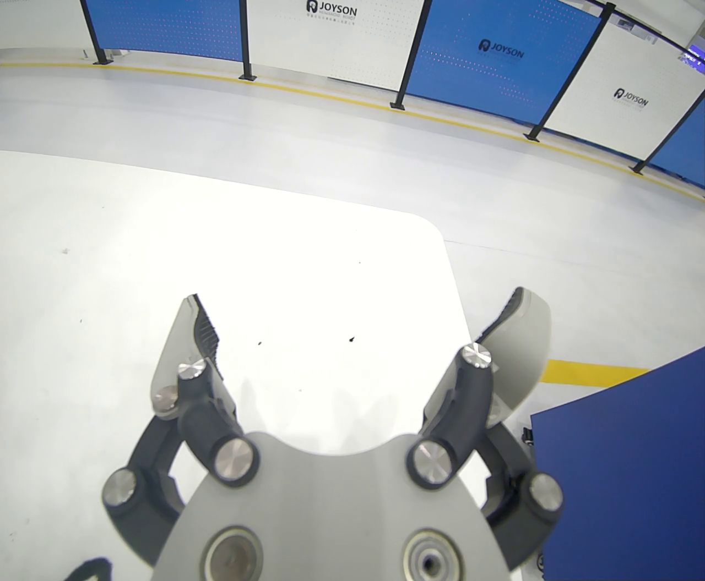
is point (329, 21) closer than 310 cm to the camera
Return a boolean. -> True
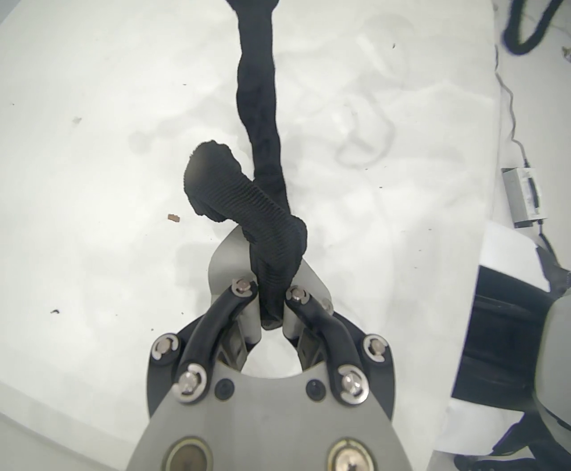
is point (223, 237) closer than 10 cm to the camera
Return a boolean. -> False
